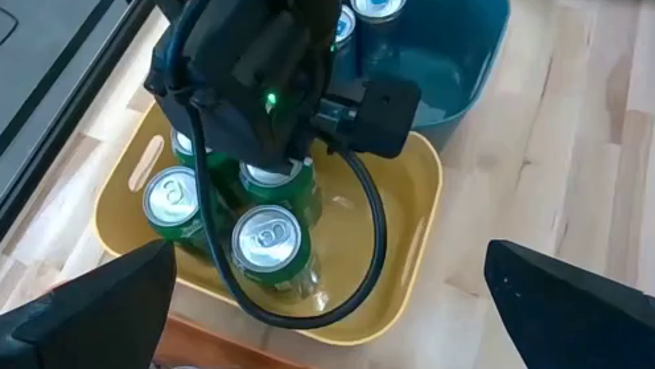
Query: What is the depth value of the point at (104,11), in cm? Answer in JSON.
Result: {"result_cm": 180.5}
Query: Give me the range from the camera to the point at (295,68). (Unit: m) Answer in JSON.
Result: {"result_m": 0.216}
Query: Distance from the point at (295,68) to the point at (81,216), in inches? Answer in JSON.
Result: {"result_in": 15.7}
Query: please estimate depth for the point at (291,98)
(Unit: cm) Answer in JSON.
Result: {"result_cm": 23.8}
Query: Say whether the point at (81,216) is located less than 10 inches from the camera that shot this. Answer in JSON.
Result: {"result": false}
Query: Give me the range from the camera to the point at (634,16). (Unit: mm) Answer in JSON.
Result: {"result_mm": 535}
